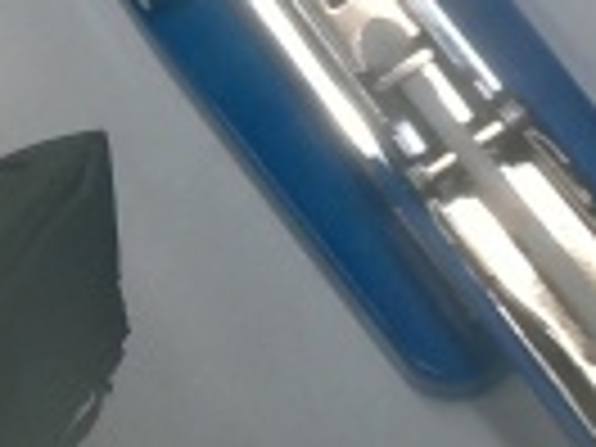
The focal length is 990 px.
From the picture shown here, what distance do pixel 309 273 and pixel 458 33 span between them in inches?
1.91

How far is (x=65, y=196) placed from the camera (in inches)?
3.39

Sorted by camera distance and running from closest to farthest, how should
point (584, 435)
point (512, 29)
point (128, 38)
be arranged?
1. point (584, 435)
2. point (512, 29)
3. point (128, 38)

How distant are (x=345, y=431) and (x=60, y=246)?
85 millimetres

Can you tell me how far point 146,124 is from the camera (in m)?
0.181

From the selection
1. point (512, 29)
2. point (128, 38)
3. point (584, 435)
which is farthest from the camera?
point (128, 38)

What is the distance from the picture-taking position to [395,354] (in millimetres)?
160

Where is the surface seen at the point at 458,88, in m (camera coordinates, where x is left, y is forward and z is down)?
(-0.023, 0.137, -0.019)

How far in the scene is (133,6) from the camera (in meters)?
0.177

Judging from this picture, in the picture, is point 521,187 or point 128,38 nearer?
point 521,187

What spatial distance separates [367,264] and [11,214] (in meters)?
0.080

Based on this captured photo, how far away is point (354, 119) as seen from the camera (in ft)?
0.473

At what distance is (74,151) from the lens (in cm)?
9.2

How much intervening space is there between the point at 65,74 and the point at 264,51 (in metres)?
0.045

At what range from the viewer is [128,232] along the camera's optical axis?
0.176 m

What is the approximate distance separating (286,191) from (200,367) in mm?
32

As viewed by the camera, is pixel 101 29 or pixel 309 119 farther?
pixel 101 29

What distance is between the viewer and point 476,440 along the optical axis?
153mm

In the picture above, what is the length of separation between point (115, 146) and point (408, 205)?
65 mm

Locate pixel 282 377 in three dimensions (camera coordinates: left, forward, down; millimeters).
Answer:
(2, 163, 24)

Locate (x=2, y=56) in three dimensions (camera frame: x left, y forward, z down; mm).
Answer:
(56, 192, -32)

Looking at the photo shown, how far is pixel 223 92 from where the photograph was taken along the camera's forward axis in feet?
0.550

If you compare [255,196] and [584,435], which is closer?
[584,435]
